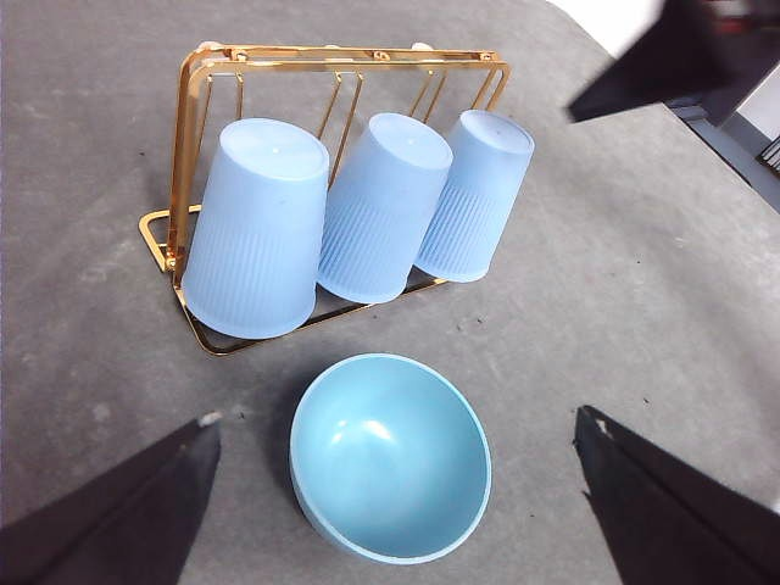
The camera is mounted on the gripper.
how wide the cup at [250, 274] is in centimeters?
around 6.4 centimeters
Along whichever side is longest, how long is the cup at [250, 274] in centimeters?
around 12.4 centimeters
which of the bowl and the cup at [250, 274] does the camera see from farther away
the bowl
